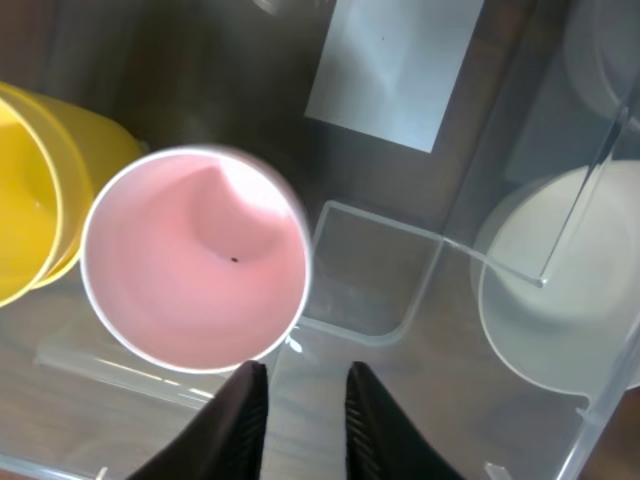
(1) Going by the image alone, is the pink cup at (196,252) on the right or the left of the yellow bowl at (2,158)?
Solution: right
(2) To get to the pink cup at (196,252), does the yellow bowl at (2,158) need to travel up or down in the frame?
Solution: down
